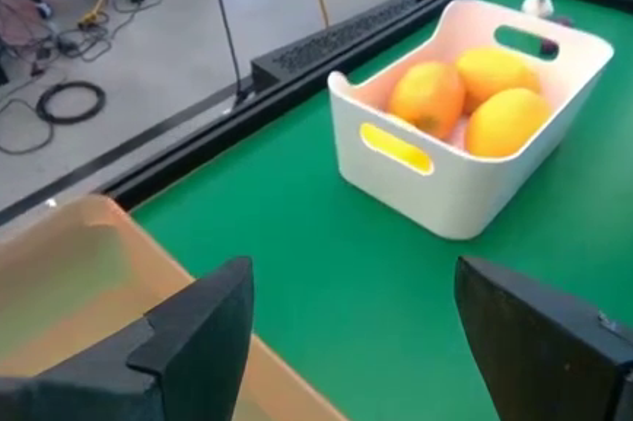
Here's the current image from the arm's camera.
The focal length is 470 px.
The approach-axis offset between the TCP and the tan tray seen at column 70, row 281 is 15 cm.
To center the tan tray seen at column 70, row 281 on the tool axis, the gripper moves 15 cm to the left and 9 cm down.
